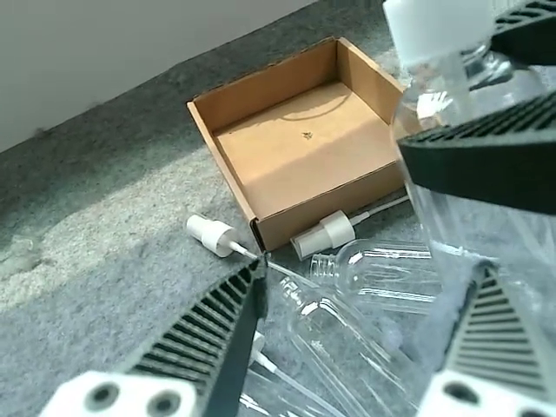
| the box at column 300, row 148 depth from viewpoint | 34cm |
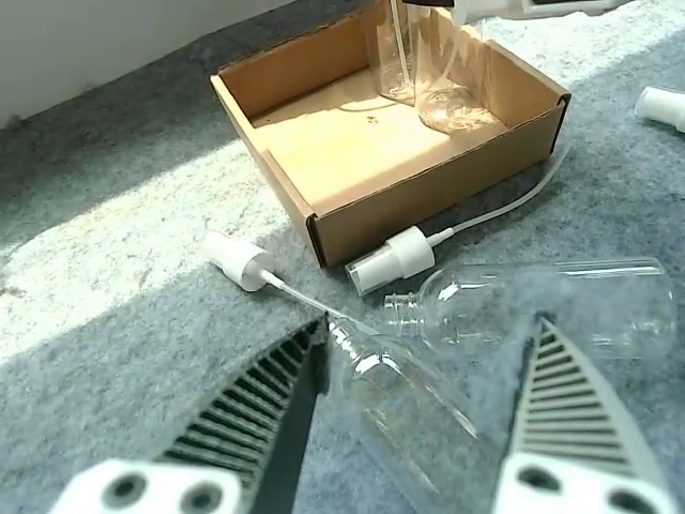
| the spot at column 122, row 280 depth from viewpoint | 28cm |
